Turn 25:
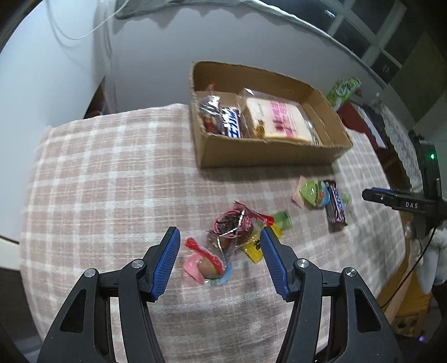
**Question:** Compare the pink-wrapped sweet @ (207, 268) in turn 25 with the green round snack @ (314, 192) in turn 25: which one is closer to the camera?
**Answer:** The pink-wrapped sweet

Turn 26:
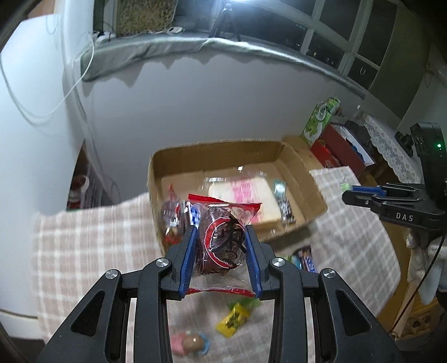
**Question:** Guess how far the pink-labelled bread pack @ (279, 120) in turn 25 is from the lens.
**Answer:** 8.8 inches

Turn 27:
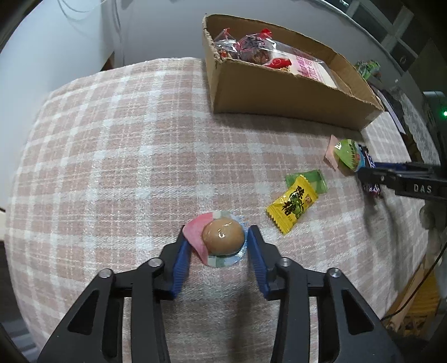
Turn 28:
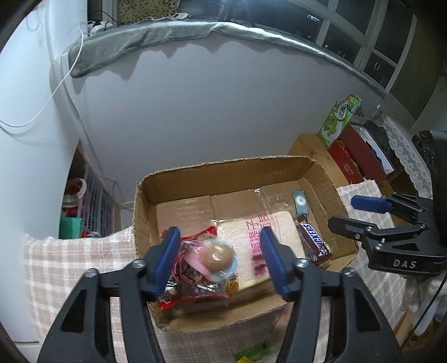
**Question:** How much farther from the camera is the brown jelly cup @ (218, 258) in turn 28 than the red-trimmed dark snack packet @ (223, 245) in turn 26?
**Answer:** 1.5 inches

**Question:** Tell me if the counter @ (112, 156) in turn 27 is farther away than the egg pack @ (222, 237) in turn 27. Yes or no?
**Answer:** Yes

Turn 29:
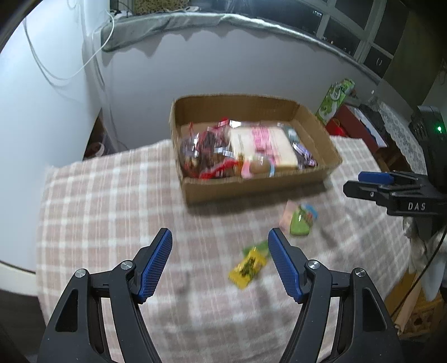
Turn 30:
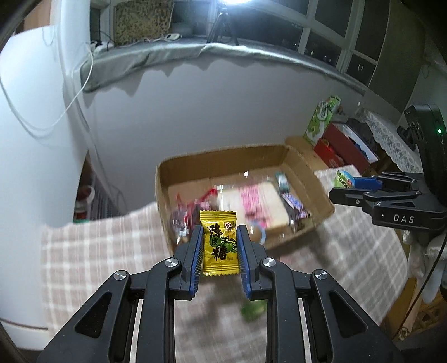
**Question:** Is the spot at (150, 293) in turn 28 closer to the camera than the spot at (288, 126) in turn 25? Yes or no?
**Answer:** Yes

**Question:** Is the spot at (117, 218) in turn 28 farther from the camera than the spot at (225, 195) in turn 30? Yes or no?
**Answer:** Yes

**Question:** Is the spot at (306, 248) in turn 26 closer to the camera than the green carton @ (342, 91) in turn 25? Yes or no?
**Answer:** Yes

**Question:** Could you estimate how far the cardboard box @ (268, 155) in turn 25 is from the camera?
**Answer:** 8.0 inches

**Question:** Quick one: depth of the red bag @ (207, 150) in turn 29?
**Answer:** 8.2 inches

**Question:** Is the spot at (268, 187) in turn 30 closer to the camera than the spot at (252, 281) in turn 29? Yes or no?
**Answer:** No

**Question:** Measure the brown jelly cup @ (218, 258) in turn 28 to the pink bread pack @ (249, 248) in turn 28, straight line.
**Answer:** 1.8 inches

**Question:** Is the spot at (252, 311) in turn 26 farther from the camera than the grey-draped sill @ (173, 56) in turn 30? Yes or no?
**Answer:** No

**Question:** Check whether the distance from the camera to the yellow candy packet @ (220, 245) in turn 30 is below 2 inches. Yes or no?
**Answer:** No

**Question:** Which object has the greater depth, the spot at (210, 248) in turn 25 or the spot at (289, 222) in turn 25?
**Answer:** The spot at (289, 222) in turn 25

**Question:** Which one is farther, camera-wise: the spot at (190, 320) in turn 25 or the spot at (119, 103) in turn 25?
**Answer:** The spot at (119, 103) in turn 25

